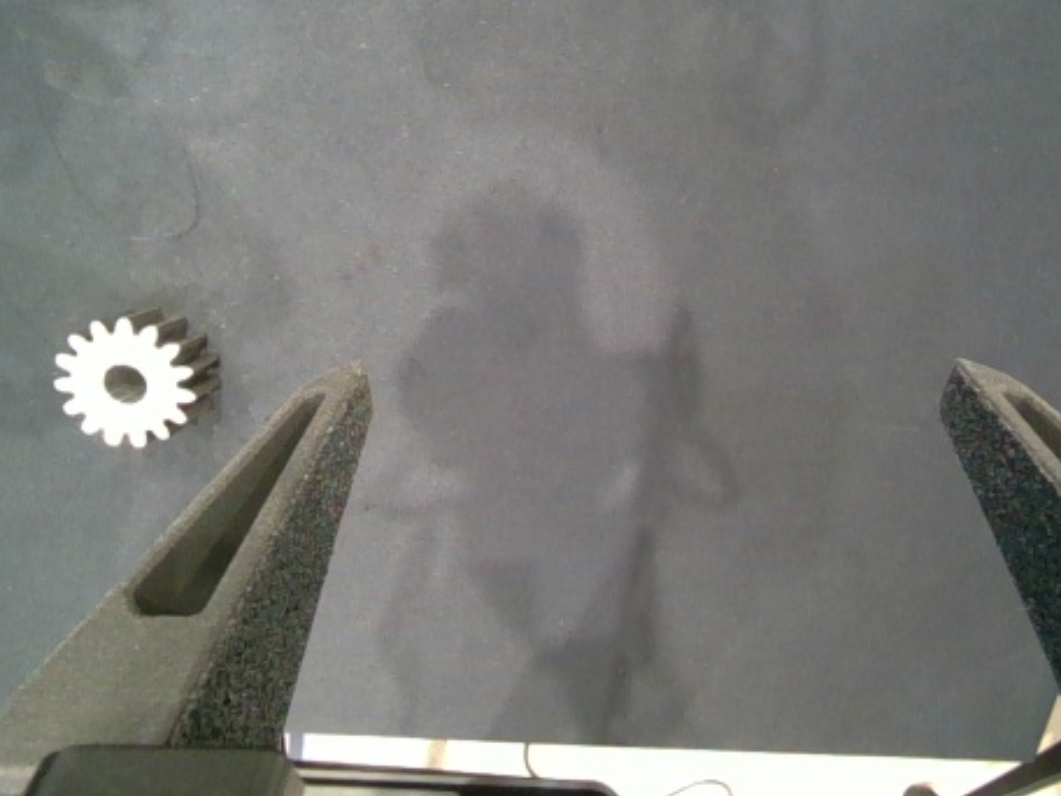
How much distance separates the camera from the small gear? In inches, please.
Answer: 11.7
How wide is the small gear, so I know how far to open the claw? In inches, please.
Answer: 2.2
